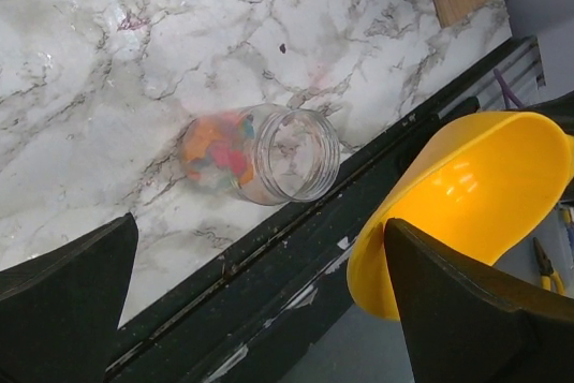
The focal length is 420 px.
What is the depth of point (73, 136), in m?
0.309
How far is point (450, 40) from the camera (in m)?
0.582
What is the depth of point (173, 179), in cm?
35.6
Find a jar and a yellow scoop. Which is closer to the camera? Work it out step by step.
Jar: pixel (273, 155), depth ≈ 26.0 cm
Yellow scoop: pixel (497, 168), depth ≈ 18.6 cm
Depths: 18.6 < 26.0
Answer: yellow scoop
